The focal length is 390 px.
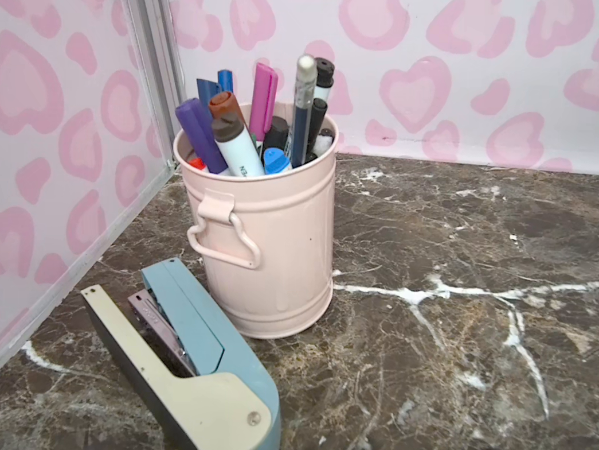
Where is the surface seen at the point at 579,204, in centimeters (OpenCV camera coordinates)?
(25.4, -1.7, 36.1)

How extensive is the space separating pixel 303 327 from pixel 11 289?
0.257m

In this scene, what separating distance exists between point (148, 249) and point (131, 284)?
0.040 m

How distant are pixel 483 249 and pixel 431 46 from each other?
0.209 meters

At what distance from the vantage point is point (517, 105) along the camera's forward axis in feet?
1.377

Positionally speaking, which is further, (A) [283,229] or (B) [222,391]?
(A) [283,229]

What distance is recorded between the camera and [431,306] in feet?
0.894

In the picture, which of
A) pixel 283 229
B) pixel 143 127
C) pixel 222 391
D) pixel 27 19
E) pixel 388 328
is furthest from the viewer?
pixel 143 127

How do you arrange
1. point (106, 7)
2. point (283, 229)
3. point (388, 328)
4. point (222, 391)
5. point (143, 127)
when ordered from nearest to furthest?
point (222, 391)
point (283, 229)
point (388, 328)
point (106, 7)
point (143, 127)

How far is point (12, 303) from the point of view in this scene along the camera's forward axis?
32.0 centimetres

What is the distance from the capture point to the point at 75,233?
1.255ft

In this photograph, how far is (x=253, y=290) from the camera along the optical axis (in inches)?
9.04

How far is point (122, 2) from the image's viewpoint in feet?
1.358

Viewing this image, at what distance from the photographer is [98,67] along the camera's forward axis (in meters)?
0.393

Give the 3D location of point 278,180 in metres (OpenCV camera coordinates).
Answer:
(-0.011, -0.020, 0.188)

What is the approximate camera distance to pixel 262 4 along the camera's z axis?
42.4 centimetres

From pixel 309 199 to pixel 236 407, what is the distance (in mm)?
103

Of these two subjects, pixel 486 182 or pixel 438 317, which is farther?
pixel 486 182

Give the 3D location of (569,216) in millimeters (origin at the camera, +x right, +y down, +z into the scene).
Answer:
(238, -6, 349)

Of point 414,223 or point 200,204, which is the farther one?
point 414,223

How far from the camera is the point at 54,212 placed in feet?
1.166

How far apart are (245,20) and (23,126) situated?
0.246 meters

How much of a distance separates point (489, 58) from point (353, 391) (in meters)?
0.343
